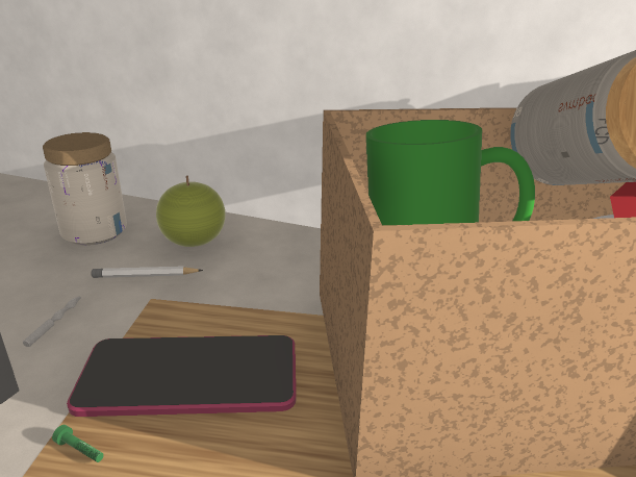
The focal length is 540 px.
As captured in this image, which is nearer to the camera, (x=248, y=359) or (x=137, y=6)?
(x=248, y=359)

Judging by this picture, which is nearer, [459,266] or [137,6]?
[459,266]

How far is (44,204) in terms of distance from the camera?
65.0cm

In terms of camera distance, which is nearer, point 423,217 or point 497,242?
point 497,242

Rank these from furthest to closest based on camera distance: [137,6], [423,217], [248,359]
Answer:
[137,6]
[248,359]
[423,217]

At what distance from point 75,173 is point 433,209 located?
36.4 centimetres

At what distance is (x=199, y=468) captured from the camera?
325mm

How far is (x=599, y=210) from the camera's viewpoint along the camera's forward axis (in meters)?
0.473

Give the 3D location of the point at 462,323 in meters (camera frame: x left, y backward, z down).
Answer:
(-0.071, -0.265, 0.042)

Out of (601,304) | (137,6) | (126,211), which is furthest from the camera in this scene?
(137,6)

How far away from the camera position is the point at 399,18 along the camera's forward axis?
2.250 feet

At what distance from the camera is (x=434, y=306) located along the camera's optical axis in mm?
258

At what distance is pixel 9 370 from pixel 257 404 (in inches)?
7.39

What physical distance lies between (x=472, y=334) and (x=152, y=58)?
0.731 meters

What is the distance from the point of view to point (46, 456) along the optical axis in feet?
1.085

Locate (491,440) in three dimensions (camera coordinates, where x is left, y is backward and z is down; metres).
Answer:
(-0.100, -0.308, 0.116)

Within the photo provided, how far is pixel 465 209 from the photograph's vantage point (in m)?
0.339

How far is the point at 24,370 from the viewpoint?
0.398 meters

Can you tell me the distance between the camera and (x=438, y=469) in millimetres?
316

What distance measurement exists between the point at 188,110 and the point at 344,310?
0.613m

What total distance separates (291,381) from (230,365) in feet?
0.160

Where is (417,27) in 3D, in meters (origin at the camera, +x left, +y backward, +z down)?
(-0.128, -0.684, -0.270)

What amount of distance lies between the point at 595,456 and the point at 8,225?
603 millimetres
